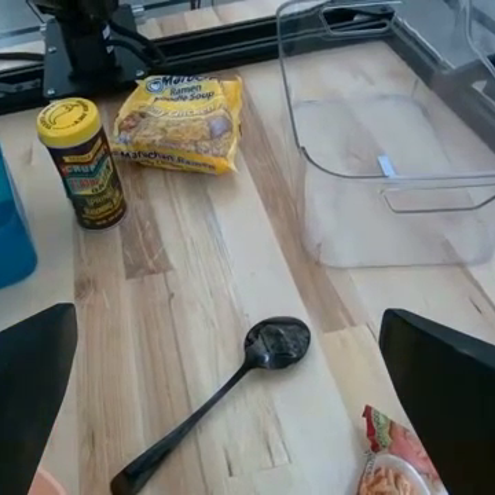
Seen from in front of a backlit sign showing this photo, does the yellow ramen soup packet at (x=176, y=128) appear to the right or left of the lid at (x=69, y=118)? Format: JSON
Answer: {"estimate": "right"}
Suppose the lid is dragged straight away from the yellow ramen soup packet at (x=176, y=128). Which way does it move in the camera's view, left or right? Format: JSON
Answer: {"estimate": "left"}
